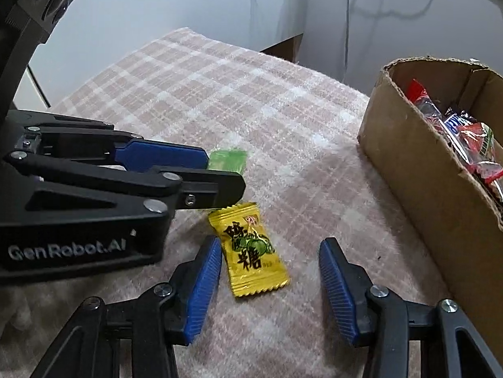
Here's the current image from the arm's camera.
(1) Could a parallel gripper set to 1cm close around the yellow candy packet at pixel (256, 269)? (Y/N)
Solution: N
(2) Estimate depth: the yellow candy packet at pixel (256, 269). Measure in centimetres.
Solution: 11.2
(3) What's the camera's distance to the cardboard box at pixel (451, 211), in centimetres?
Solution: 8.7
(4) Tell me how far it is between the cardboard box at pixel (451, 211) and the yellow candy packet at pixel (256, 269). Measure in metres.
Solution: 0.094
